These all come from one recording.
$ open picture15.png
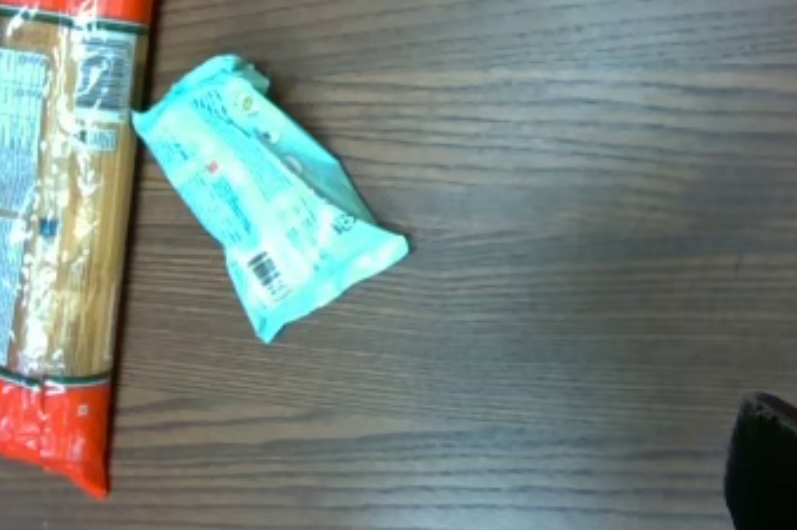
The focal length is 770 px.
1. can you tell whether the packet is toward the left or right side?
Left
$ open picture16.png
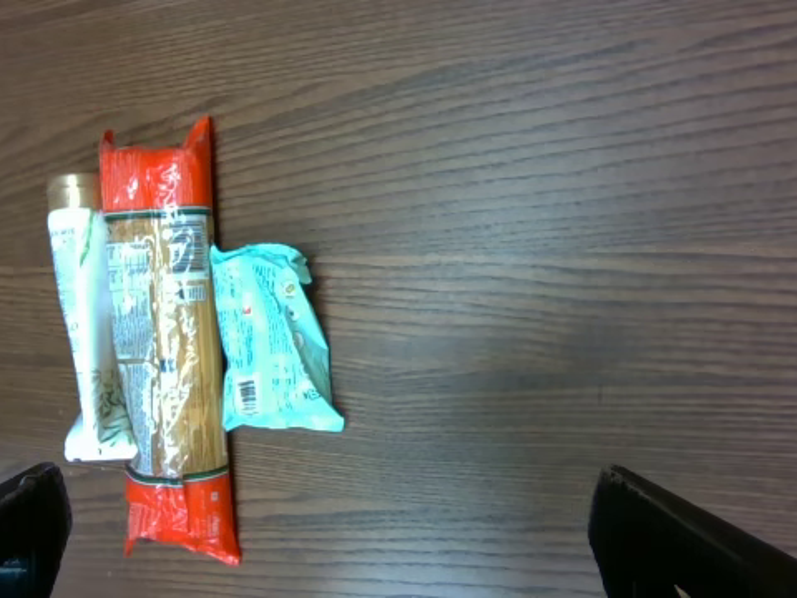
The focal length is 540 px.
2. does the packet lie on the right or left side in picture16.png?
Left
